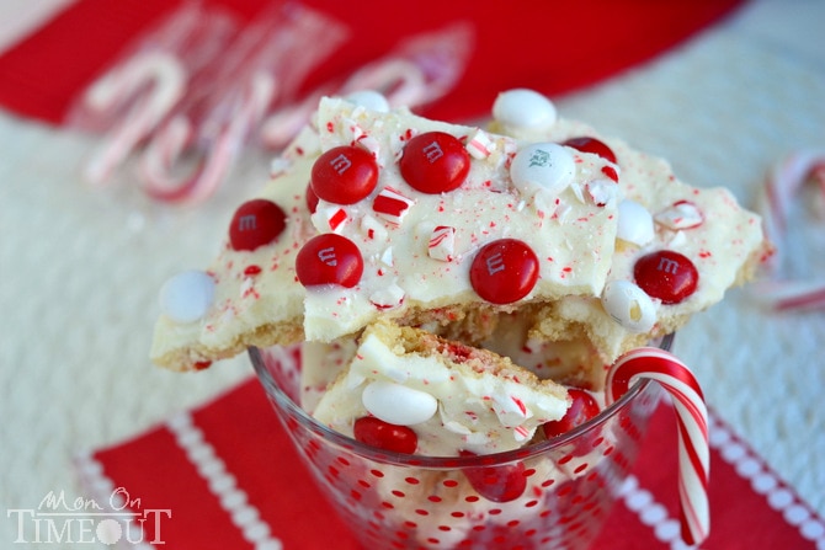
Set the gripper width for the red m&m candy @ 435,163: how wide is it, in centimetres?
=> Maybe 1.3 centimetres.
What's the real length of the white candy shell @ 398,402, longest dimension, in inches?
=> That's around 0.5 inches.
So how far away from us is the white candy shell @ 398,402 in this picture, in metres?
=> Around 0.256 metres.
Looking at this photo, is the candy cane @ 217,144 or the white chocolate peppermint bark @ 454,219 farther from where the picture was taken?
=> I'd go with the candy cane.
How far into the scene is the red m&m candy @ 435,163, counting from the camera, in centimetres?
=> It's 26.9 centimetres away.
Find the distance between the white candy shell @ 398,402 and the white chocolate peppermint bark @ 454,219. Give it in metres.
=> About 0.037 metres, straight-line.
